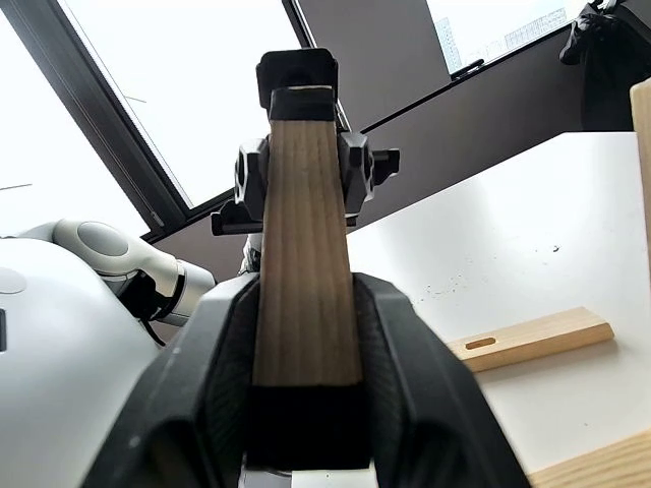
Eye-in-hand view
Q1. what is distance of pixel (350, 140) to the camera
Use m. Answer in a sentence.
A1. Its depth is about 0.139 m.

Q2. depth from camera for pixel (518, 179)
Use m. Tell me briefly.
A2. 0.662 m from the camera.

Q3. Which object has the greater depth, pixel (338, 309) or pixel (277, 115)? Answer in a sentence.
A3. That's pixel (277, 115).

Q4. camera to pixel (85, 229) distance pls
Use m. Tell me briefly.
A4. Roughly 0.296 m from the viewpoint.

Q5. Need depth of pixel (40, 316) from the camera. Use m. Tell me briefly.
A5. Close to 0.207 m.

